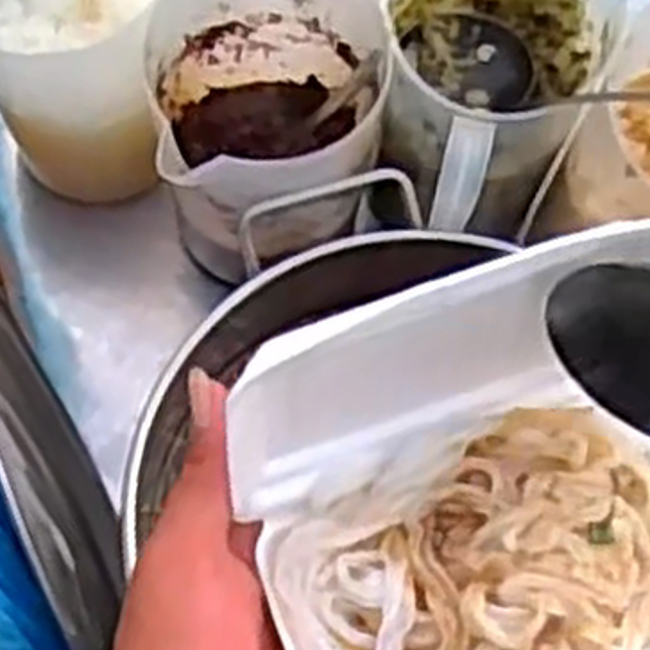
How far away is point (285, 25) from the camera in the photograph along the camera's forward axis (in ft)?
2.70

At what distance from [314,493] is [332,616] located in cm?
4.4

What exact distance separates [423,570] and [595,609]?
0.06 metres

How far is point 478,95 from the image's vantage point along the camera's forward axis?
2.666ft

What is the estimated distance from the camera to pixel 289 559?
0.48 metres

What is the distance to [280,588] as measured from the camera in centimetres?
48.3

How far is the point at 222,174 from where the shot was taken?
74.4cm

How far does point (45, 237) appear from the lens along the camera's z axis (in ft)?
2.96

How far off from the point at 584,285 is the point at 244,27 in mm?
434

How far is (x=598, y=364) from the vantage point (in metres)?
0.46

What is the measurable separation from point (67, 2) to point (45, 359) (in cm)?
24.1

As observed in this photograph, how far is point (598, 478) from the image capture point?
490 millimetres

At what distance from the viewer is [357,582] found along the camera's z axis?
0.47 meters

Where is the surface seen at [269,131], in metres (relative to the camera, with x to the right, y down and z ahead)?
(-0.036, -0.123, 0.859)

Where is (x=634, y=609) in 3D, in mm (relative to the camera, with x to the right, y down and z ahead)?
(105, 97, 480)

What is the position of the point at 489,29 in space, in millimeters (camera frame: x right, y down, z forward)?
(98, -177, 818)

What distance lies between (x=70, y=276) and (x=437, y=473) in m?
0.47

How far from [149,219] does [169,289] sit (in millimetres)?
49
